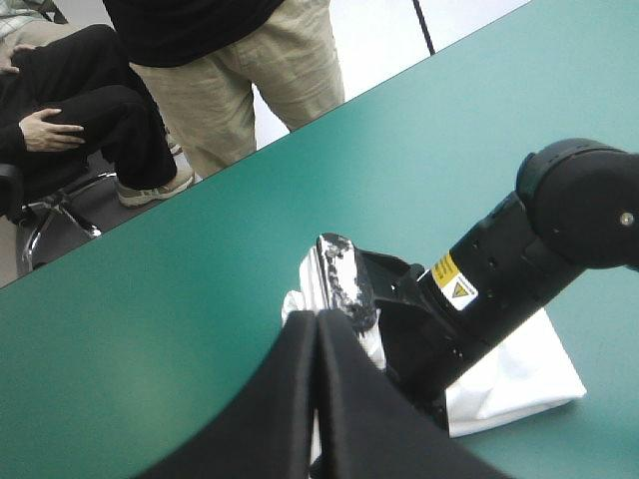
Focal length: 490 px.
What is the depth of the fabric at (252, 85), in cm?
94.0
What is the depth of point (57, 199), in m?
1.998
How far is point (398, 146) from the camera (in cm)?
64.9
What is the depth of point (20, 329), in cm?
63.6
